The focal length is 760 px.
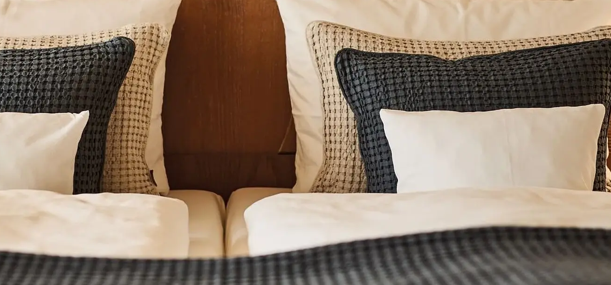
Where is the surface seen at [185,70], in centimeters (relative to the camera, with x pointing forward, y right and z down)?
(185, -30, -18)

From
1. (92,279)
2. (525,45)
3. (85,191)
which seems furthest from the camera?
(525,45)

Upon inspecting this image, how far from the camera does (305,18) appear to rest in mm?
1731

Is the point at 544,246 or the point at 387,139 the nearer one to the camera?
the point at 544,246

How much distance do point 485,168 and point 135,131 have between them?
688 millimetres

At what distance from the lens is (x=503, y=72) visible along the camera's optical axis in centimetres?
149

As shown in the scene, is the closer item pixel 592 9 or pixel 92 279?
pixel 92 279

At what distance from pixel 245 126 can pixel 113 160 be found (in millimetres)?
446

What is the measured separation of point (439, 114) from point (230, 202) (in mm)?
506

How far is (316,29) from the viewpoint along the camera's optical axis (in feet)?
5.33

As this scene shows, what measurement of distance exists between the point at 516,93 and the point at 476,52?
20 cm

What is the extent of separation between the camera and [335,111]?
5.31 ft

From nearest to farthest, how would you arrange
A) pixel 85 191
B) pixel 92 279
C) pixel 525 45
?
1. pixel 92 279
2. pixel 85 191
3. pixel 525 45

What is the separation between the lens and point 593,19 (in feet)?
5.93

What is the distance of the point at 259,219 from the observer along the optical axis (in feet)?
3.72

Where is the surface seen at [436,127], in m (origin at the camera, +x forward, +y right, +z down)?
(1.37, 0.23, -0.03)

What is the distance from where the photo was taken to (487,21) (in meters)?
1.77

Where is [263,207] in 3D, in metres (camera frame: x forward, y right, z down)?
(1.17, -0.06, 0.10)

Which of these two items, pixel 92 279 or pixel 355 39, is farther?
pixel 355 39

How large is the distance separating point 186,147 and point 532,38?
2.73ft

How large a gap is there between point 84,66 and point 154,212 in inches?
16.5

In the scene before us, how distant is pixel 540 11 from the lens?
1.81m

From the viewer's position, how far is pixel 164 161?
1845 millimetres
